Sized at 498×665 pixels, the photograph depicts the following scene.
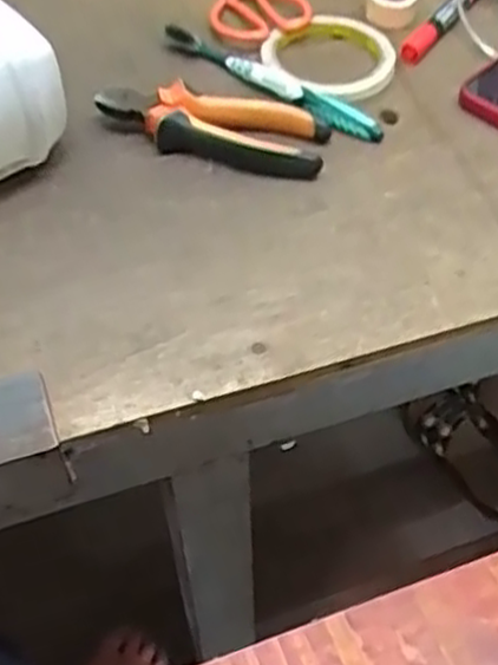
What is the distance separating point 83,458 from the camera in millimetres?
447

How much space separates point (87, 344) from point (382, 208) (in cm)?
20.3

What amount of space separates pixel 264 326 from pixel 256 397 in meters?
0.044

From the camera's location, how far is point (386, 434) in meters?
1.192

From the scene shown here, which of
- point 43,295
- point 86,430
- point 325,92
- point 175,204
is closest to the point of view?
point 86,430

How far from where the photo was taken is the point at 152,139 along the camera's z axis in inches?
22.27

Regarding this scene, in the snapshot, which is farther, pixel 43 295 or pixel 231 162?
pixel 231 162

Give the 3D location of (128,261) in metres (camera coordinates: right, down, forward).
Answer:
(-0.070, -0.041, 0.507)

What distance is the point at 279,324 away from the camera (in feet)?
1.579

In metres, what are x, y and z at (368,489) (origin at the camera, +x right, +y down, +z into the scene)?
(0.175, 0.229, 1.213)

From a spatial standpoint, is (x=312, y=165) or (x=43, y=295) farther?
(x=312, y=165)

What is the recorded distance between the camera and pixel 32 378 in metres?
0.442

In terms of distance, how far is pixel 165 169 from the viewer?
55.7cm

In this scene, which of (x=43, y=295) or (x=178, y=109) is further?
(x=178, y=109)

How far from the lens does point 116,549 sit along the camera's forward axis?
1.158m

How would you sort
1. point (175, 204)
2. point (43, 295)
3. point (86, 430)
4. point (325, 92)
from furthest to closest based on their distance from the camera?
point (325, 92), point (175, 204), point (43, 295), point (86, 430)

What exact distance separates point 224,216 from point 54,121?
114 millimetres

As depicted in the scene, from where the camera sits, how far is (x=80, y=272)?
50.1 cm

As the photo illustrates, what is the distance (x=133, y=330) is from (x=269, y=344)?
7.4 cm

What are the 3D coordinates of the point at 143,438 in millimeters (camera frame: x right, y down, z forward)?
(-55, 56, 450)

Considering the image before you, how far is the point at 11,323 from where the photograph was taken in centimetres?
47.5

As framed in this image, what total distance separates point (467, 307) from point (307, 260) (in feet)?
0.323

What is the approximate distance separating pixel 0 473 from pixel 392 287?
0.236 metres
